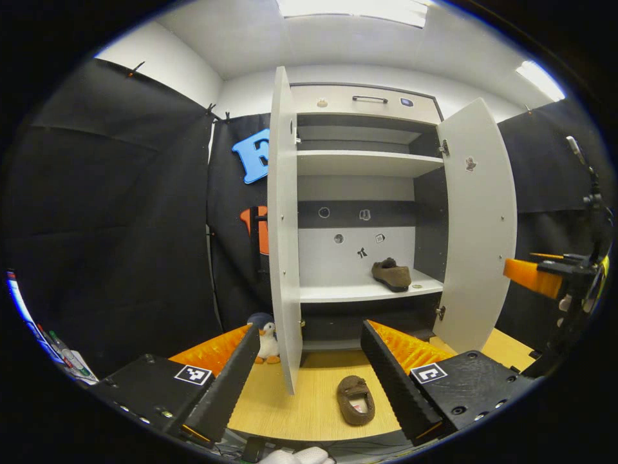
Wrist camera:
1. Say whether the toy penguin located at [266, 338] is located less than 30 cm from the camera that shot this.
no
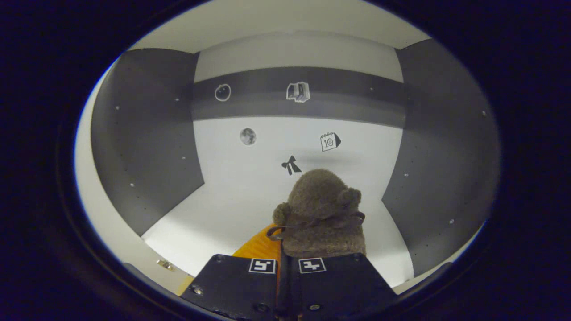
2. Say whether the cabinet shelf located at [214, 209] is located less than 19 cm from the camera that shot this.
no
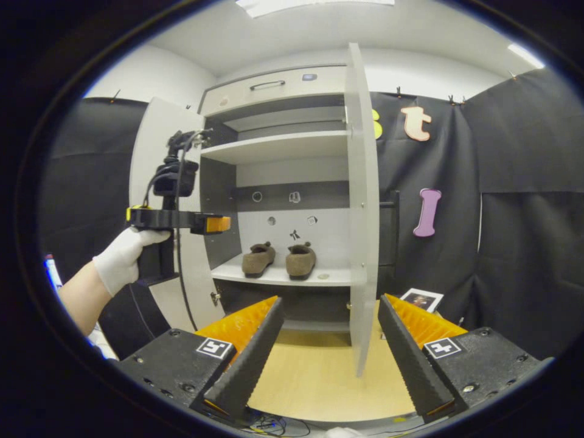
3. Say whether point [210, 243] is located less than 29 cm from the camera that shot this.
no
